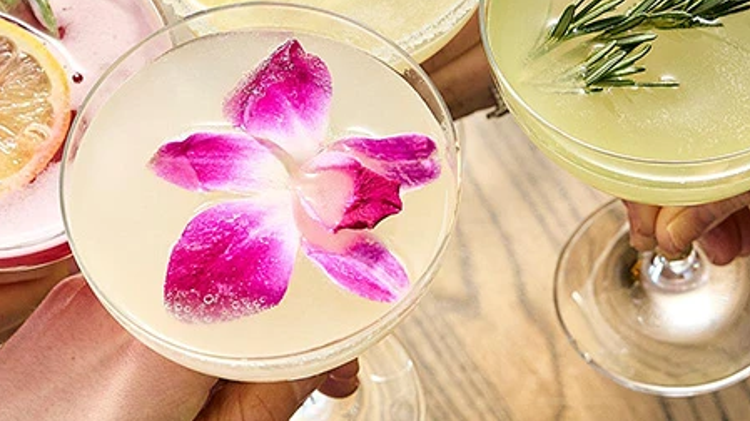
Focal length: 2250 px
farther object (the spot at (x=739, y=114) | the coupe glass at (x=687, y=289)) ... coupe glass at (x=687, y=289)
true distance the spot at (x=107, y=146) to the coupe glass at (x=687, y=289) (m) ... 0.224
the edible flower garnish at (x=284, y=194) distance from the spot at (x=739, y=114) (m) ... 0.112
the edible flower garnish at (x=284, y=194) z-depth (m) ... 0.504
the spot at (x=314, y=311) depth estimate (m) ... 0.502
